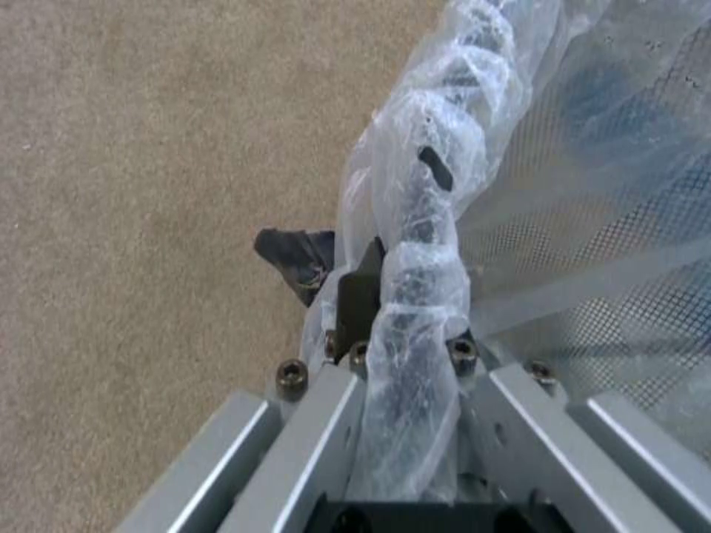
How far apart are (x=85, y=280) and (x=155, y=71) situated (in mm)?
178

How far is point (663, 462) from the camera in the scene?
6.8cm

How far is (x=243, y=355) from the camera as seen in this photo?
328mm

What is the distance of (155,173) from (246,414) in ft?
1.10

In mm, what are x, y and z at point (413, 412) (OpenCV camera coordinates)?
(16, 30, 102)

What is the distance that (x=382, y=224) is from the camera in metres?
0.13

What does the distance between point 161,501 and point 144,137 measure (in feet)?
1.21

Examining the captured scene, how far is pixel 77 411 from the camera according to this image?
29.4 centimetres

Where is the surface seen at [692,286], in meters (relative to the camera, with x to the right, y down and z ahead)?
(0.170, 0.006, 0.184)

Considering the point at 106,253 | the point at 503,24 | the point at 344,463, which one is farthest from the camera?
the point at 106,253

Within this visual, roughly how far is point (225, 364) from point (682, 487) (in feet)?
1.03

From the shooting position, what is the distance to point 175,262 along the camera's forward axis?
336 mm

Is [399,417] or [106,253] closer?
[399,417]

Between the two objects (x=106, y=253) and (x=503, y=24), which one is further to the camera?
(x=106, y=253)

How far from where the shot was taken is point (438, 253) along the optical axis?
0.357 ft

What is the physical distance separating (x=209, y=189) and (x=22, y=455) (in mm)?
220

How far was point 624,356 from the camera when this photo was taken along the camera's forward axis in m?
0.20

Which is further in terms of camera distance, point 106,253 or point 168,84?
point 168,84

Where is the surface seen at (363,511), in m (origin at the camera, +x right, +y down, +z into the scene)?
(0.001, 0.033, 0.066)

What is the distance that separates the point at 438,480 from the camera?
0.10 m

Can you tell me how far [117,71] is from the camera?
1.217ft

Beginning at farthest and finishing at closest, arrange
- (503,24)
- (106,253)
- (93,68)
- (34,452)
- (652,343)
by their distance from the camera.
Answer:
(93,68)
(106,253)
(34,452)
(652,343)
(503,24)
